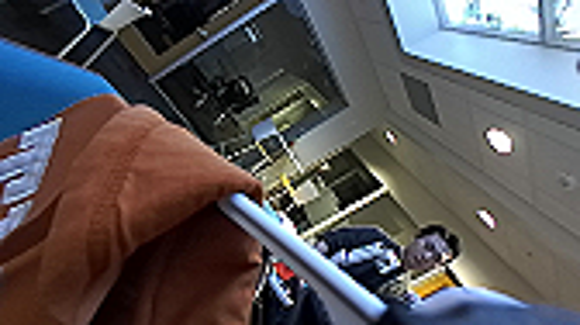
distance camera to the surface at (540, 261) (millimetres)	3266
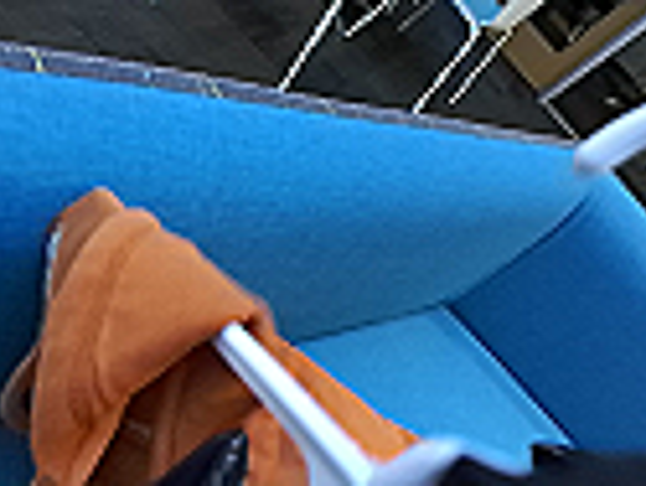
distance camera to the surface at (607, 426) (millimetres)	880
